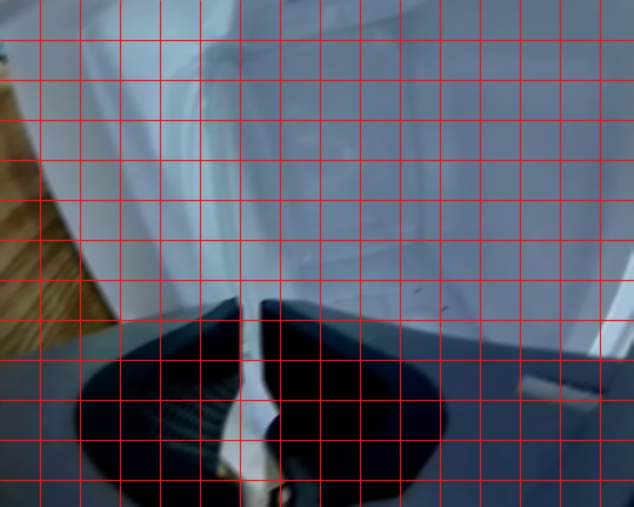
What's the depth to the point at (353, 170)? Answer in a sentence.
It's 34.2 cm away.
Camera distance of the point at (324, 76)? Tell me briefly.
Maybe 28.0 cm.
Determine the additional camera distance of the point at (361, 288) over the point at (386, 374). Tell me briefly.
Roughly 29.7 cm farther from the camera.
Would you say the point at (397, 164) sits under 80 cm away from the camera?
Yes.
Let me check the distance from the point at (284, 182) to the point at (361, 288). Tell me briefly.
15.7 cm or so.
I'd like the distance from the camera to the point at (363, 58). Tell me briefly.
27.5 cm.
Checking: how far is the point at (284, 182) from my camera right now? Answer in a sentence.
That's 33.2 cm.
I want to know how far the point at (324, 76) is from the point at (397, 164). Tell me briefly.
Around 14.2 cm.
